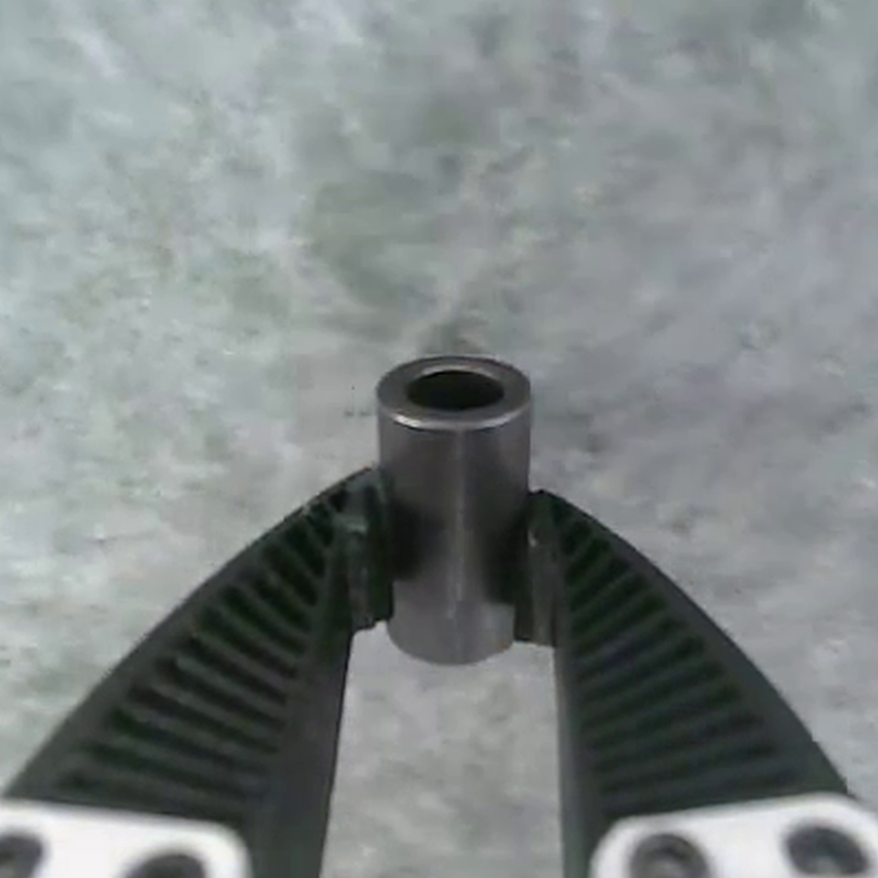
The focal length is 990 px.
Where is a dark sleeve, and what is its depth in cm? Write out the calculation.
Location: (450, 456)
Edge pixels: (454, 357), (454, 663)
Span in the image = 663 - 357 = 306 px
Real span: about 3.8 cm
Depth = focal length * real span / span in the image = 990 * 3.8 / 306 = 12.3 cm
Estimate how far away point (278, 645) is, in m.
0.098
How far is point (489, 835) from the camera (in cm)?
14.9
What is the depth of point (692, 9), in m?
0.128
